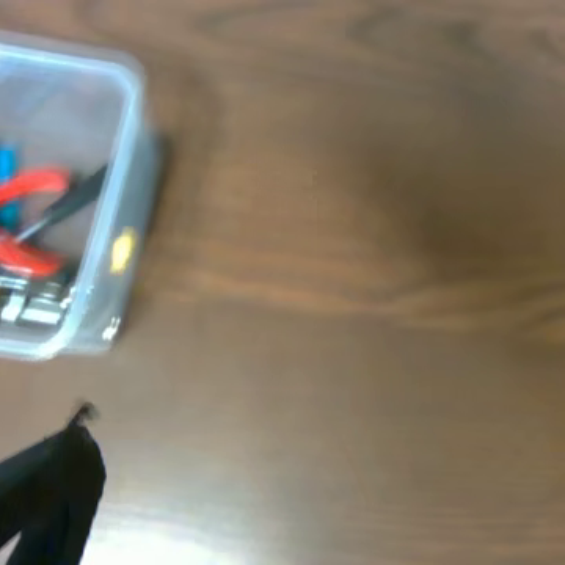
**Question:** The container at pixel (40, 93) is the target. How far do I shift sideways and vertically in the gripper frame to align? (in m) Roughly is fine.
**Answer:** Move 0.21m left and 0.04m up.

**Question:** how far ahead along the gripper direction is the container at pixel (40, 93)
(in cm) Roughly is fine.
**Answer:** 30cm or so.

